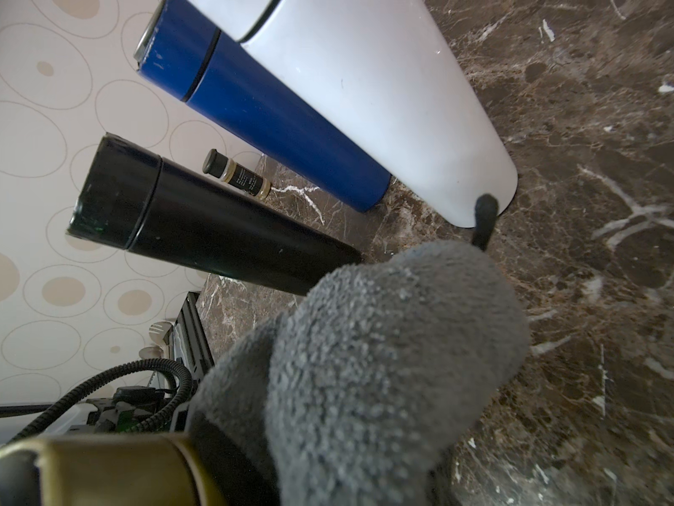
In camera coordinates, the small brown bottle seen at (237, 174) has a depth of 49 cm.
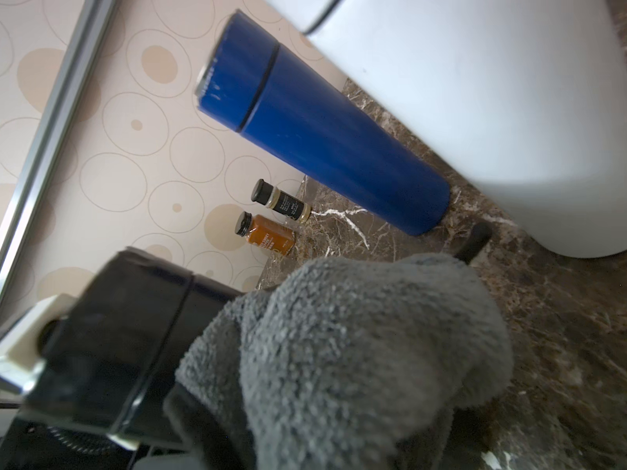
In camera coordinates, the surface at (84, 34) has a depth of 43 cm.
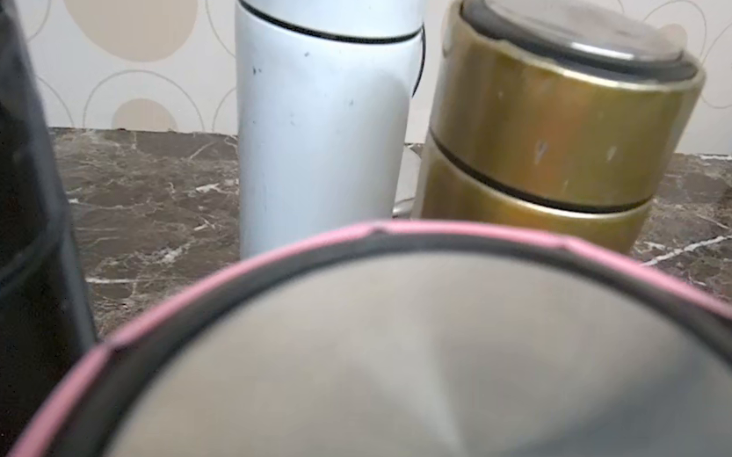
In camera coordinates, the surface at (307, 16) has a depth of 20 cm.
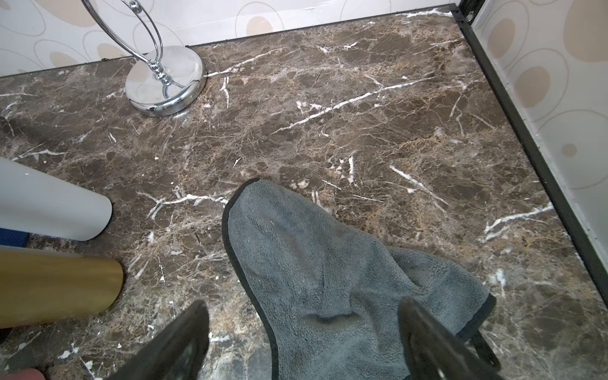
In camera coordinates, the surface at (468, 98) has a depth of 33 cm.
